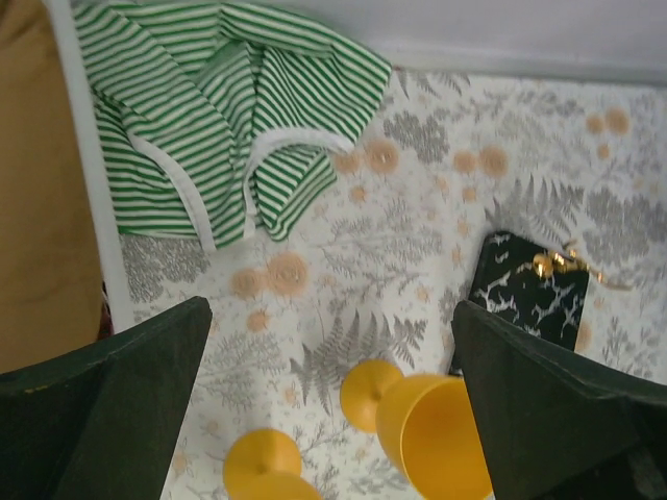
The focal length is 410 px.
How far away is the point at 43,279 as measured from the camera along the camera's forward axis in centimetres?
30.0

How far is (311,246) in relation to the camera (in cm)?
42.9

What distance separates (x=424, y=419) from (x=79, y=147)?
347mm

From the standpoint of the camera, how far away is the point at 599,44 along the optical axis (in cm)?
52.4

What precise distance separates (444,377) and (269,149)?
263 mm

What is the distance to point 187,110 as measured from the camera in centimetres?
38.6

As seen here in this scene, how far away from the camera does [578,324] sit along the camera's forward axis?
0.48 meters

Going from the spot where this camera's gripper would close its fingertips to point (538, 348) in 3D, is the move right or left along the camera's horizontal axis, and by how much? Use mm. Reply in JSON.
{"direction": "right", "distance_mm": 52}

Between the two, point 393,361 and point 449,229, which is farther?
point 449,229

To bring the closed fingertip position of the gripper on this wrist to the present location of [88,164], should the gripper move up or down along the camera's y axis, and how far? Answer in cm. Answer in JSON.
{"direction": "up", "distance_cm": 8.5}

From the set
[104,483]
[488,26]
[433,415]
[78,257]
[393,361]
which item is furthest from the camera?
[488,26]

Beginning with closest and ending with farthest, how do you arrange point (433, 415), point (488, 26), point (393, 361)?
point (433, 415)
point (393, 361)
point (488, 26)

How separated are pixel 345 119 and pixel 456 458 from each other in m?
0.34

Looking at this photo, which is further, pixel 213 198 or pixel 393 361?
pixel 393 361

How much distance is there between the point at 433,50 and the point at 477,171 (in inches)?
6.28

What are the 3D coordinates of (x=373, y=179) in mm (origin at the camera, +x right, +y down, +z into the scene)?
(42, -85, 455)

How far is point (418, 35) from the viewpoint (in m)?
0.47

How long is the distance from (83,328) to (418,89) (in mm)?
426

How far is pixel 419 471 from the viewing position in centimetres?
29.2

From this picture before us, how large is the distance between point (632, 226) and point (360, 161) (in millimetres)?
387

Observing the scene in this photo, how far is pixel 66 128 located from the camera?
0.31 m

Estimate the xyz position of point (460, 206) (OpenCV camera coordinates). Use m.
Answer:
(0.146, -0.058, 0.478)

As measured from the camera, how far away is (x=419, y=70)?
1.602ft

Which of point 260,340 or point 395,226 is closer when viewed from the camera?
point 260,340

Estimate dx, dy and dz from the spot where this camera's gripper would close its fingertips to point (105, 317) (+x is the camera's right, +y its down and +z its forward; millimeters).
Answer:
(-172, 28, 158)

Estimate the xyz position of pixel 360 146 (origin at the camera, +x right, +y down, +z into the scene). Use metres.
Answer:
(0.027, -0.123, 0.456)

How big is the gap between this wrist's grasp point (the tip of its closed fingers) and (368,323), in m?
0.29
